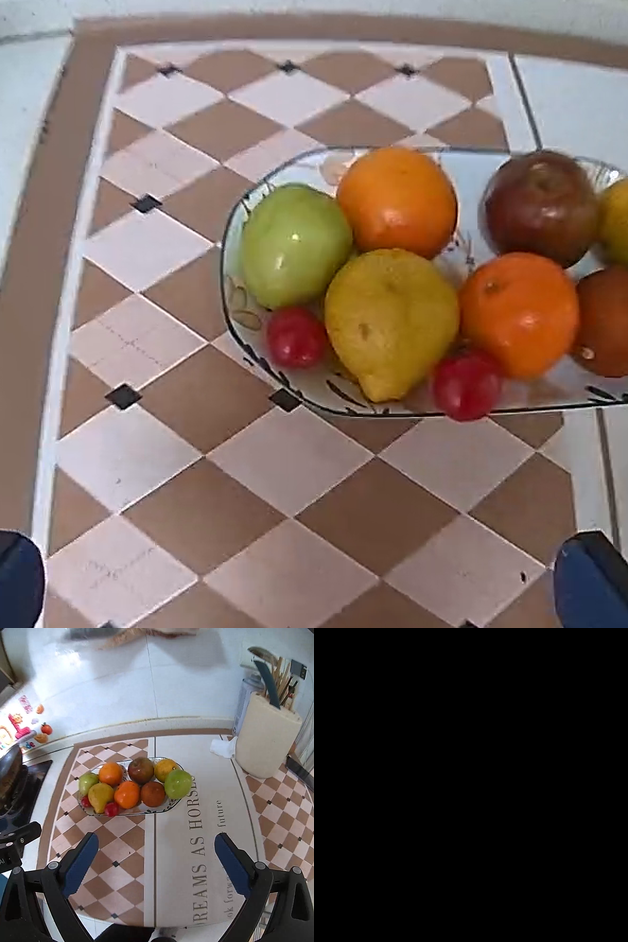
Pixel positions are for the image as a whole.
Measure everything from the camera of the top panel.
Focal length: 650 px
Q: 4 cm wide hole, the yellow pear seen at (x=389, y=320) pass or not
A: no
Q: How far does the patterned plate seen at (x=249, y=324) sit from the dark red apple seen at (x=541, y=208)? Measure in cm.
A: 15.7 cm
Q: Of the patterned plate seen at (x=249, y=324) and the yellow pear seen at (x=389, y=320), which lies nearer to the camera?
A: the yellow pear
